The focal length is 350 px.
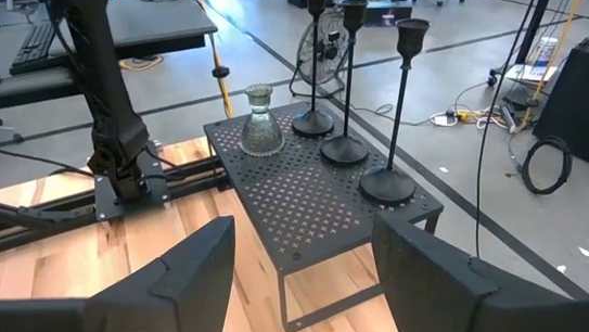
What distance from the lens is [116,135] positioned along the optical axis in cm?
52.1

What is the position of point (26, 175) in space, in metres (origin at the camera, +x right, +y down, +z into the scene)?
(-1.625, 0.056, 2.021)

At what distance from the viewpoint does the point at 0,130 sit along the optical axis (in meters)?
2.353

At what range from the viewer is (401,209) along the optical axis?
43.1 cm

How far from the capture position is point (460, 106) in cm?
261.9

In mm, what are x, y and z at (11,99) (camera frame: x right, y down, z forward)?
(-766, -181, 899)

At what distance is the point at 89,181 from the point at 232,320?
1.409 feet

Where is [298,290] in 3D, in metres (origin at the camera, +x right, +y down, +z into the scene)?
(0.005, 0.174, 0.494)

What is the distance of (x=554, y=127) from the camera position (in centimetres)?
212.2

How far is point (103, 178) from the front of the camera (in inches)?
25.63

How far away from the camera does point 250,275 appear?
1.685 feet

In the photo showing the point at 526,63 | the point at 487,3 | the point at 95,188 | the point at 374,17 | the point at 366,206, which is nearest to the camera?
the point at 366,206

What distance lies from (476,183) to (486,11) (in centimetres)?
348.0

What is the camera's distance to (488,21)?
13.628 ft

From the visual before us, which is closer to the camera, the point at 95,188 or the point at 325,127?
the point at 325,127

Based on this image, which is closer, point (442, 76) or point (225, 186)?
point (225, 186)

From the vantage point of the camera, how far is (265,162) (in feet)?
1.659

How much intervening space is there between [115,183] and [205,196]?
0.156 m

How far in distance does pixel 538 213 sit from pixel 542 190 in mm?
131

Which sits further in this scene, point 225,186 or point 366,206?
point 225,186

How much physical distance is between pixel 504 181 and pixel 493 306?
2198 mm

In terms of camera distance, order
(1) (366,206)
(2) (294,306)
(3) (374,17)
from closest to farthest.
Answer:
(1) (366,206) < (2) (294,306) < (3) (374,17)

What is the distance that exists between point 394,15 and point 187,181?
13.407ft
